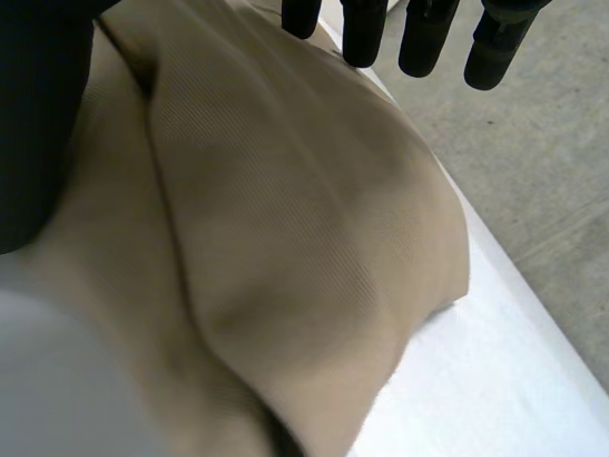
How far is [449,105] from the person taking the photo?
0.780 m

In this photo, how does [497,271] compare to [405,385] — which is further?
[497,271]

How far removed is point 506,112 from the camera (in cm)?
70.9

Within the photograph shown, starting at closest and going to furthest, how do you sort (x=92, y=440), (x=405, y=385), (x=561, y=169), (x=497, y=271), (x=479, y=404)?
(x=92, y=440)
(x=405, y=385)
(x=479, y=404)
(x=497, y=271)
(x=561, y=169)

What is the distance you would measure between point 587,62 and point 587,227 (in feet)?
0.805

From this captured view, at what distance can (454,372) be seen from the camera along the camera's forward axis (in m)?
0.237

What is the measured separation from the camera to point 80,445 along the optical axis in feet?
0.360

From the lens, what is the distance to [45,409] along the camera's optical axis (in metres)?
0.110

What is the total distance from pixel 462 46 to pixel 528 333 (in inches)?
22.53

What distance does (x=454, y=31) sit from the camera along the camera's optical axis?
808 millimetres

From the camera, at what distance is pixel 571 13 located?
2.223 ft

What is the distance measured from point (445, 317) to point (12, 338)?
0.781 ft

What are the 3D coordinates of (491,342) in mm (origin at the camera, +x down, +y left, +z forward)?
(80, -131, 315)

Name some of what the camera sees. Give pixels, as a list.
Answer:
- tan cloth [286, 214]

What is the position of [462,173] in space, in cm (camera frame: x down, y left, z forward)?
(-9.1, -25.9, 73.3)

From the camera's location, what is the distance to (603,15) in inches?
25.50

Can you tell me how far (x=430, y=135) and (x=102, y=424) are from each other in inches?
29.94

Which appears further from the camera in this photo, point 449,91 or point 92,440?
point 449,91
